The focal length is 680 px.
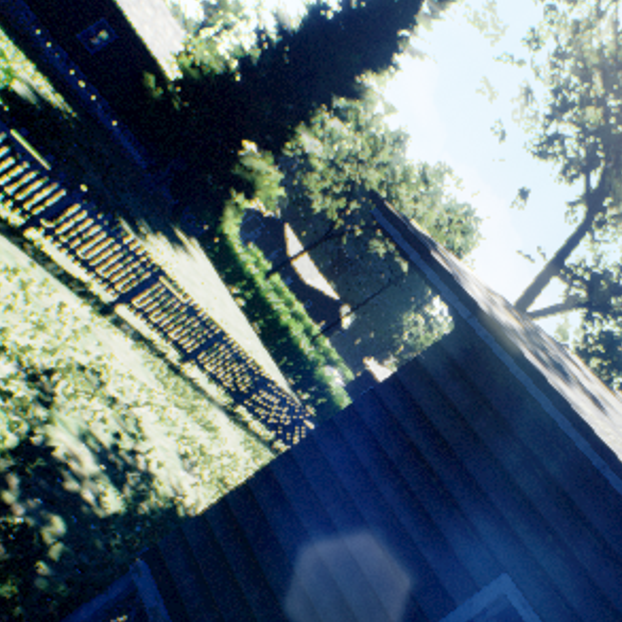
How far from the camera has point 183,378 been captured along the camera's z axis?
55.9 feet

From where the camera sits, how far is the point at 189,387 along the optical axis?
17.2 metres

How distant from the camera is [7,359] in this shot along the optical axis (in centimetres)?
956

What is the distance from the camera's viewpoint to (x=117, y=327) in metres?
15.4

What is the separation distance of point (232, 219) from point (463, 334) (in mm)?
35329

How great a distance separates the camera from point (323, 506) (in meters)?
5.65

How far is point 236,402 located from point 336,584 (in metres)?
14.9

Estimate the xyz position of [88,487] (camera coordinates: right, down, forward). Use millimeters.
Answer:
(-2676, 2237, 8887)

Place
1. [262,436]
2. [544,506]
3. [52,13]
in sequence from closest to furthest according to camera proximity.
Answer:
1. [544,506]
2. [262,436]
3. [52,13]

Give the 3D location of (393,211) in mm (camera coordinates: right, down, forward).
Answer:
(664, -731, 5350)

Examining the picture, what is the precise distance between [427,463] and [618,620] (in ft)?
6.40

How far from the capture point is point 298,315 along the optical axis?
7959 cm

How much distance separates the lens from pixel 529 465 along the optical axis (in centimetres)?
508

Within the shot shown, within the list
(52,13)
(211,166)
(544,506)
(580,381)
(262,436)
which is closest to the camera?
(544,506)

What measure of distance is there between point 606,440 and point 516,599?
1.59 metres

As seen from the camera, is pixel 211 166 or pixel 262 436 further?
pixel 211 166

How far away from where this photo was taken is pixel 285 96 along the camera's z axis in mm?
39840

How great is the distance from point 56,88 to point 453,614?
114ft

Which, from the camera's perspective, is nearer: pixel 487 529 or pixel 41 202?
pixel 487 529

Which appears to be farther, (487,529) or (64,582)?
(64,582)

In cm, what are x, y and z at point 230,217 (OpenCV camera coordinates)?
(-400, -478, 4052)

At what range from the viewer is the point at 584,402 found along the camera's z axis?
464 cm

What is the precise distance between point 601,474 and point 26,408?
7293 millimetres
